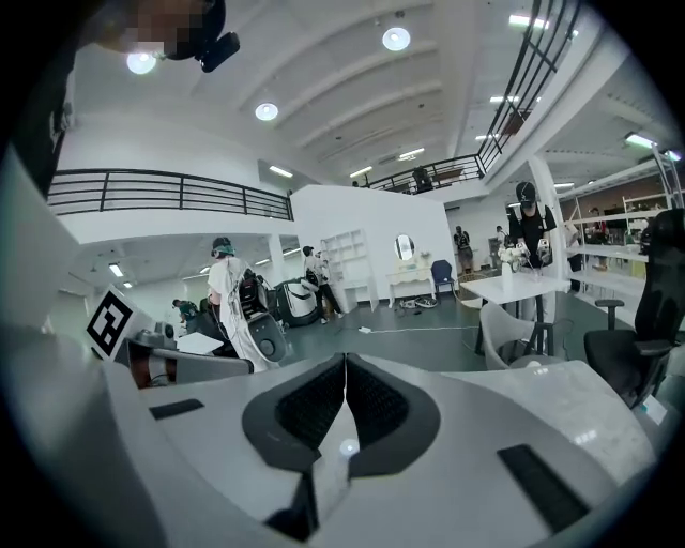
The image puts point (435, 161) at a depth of 6.04 metres.
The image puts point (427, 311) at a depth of 2.72 metres.
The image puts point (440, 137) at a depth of 5.17 metres.
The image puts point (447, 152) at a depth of 5.57 metres.
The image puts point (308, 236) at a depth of 4.40 metres.
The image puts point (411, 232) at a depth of 3.37 metres.
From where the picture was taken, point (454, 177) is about 4.12 metres away.
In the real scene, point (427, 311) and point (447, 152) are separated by 7.55 metres, point to point.
